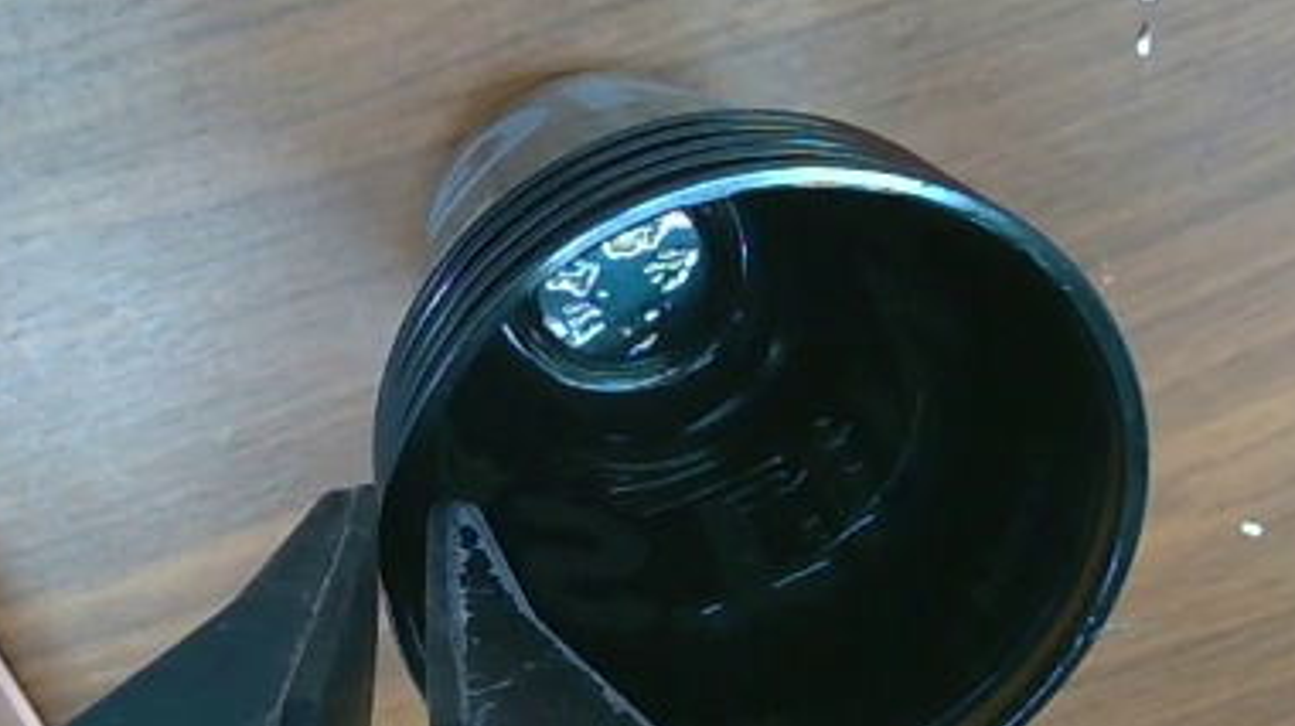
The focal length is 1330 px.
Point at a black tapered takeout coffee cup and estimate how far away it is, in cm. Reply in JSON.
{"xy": [788, 424], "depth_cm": 20.8}
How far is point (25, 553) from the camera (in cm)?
27.5
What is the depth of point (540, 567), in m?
0.202
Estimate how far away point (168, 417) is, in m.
0.267
